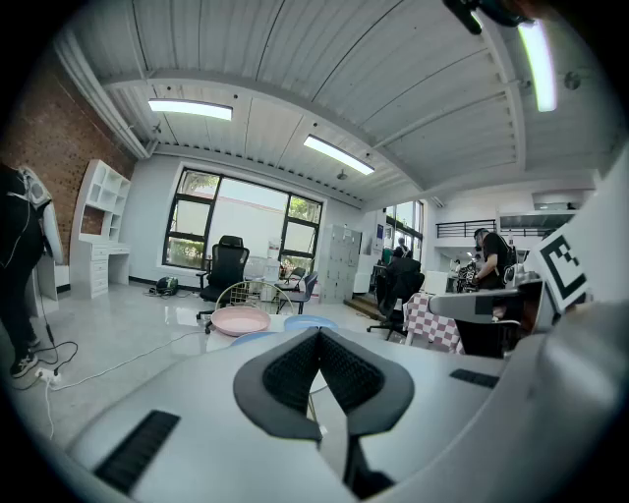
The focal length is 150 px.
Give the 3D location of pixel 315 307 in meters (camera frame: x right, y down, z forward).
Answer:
(-0.021, 1.080, 2.871)

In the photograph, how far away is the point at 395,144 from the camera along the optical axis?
1.827 m

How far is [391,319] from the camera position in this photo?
5.684 ft

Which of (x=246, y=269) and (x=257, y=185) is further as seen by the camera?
(x=257, y=185)

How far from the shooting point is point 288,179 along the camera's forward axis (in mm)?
3127

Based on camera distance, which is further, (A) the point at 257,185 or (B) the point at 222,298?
(A) the point at 257,185

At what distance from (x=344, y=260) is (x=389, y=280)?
1721 mm

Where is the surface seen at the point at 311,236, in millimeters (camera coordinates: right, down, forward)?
(-157, -467, 3870)

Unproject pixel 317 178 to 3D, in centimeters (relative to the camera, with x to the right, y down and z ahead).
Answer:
(2.1, -178.6, 327.5)

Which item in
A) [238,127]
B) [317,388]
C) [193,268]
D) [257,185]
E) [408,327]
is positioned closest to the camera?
[317,388]

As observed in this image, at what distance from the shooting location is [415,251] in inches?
202.80

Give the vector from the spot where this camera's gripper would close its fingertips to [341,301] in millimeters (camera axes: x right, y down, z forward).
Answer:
(572, 1066, 3305)

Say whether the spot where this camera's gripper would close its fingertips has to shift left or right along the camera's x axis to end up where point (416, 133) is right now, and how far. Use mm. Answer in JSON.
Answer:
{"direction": "right", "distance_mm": 1363}

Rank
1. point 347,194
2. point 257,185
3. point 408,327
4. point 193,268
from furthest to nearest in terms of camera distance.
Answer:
point 347,194, point 257,185, point 193,268, point 408,327

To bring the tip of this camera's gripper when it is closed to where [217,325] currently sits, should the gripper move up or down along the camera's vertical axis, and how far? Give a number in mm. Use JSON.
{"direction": "down", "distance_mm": 222}

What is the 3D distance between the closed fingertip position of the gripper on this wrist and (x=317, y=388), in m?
0.356

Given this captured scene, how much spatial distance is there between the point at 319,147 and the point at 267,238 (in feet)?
7.313

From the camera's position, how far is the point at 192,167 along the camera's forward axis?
240.2 cm

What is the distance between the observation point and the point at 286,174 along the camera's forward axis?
10.167ft

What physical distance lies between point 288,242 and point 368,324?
2511mm

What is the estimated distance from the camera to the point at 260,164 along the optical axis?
2.828m

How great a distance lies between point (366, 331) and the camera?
2.042 meters

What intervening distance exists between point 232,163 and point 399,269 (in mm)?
3557

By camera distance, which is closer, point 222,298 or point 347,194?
point 222,298

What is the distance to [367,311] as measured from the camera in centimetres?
278.8

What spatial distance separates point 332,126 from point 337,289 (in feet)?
10.053

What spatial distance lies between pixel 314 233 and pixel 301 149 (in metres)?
2.056
